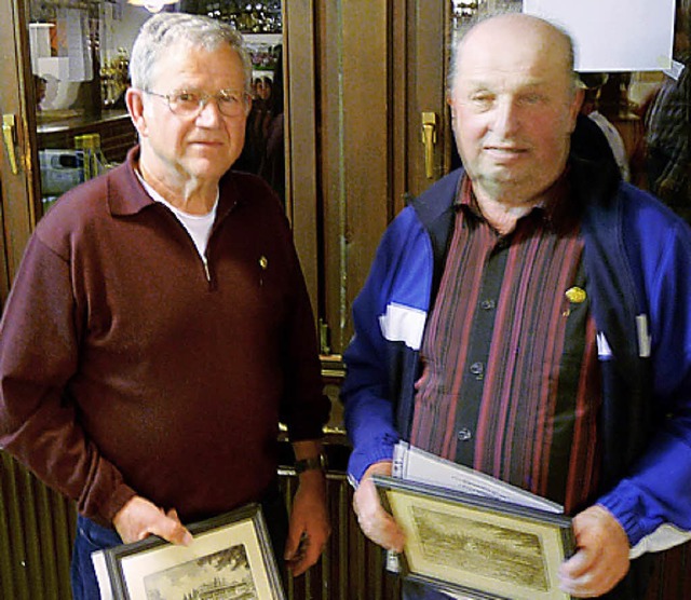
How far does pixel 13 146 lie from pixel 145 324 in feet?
2.92

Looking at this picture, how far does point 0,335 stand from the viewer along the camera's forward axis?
1.42 m

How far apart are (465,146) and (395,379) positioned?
1.30 ft

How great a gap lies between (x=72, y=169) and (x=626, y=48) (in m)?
1.26

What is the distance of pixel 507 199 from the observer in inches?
54.0

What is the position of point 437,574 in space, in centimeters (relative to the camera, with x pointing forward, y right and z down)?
(139, 14, 42)

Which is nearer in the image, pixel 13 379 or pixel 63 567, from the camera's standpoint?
pixel 13 379

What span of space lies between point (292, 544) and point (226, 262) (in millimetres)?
529

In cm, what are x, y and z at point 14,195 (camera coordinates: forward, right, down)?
(210, -76, -24)

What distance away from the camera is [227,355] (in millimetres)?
1457

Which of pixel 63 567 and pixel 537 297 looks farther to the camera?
pixel 63 567

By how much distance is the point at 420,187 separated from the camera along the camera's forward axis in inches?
74.9

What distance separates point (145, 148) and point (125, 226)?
137mm

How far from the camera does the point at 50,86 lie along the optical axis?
2078 mm

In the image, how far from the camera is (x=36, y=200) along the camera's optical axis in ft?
6.90

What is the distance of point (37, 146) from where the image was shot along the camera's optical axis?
209 cm

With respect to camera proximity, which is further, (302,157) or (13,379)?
(302,157)

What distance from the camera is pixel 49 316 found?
1371 millimetres

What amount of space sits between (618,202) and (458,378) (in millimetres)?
352

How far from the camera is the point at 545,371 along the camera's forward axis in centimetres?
133

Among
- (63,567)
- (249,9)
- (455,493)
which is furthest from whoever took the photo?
(63,567)

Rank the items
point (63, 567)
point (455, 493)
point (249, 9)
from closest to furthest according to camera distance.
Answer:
point (455, 493), point (249, 9), point (63, 567)

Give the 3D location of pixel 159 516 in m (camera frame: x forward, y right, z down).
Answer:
(1.41, -0.29, 0.34)
